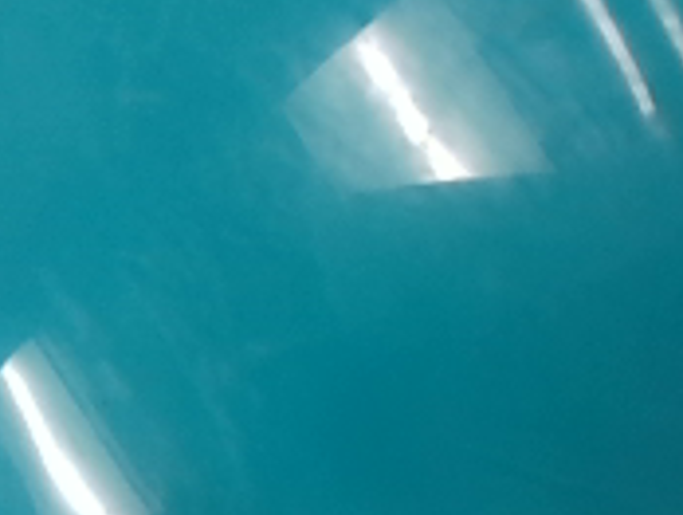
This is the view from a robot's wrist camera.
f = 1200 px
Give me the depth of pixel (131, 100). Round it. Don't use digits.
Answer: Nine centimetres.
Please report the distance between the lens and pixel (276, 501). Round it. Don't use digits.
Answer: Nine centimetres.
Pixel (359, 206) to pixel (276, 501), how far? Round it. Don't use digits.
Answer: Two centimetres.
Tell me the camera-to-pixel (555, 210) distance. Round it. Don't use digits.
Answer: Seven centimetres.
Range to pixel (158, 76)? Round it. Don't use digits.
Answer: Nine centimetres.
